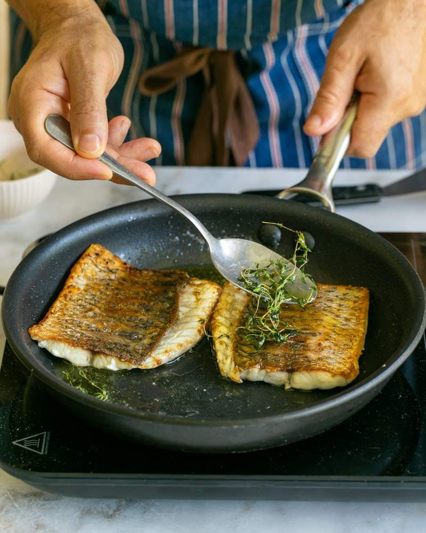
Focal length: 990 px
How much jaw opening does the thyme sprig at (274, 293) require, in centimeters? 4.4 centimeters
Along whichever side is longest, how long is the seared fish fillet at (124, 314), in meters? 0.113 meters
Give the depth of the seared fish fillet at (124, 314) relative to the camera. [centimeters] 60.3 centimeters
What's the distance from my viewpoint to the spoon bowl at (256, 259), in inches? 24.9 inches
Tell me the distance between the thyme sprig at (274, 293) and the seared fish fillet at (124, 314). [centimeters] 9.2 centimeters
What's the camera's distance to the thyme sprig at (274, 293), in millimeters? 598 millimeters
